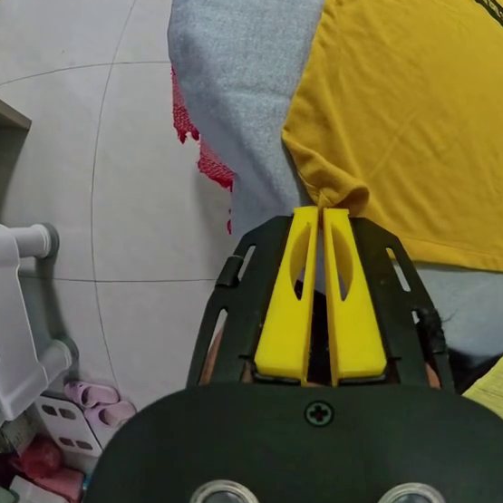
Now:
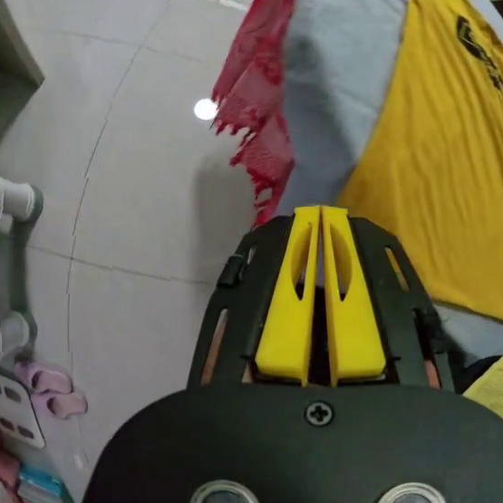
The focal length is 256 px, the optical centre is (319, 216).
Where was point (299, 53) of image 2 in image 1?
[182, 56]
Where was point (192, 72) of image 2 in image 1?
[165, 74]
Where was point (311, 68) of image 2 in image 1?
[197, 71]
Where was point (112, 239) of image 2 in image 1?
[129, 255]
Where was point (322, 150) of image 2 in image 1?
[241, 160]
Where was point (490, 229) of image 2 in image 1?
[494, 201]
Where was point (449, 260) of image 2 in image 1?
[431, 258]
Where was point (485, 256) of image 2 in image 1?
[488, 237]
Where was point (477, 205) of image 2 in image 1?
[470, 175]
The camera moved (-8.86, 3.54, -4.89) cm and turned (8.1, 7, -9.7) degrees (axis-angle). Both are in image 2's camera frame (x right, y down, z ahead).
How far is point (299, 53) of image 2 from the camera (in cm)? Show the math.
Match in image 1: (182, 56)
Lens distortion: too large to triangulate
Depth ≈ 22.5 cm
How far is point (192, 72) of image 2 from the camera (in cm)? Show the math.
Match in image 1: (165, 74)
Lens distortion: too large to triangulate
Depth ≈ 89.1 cm
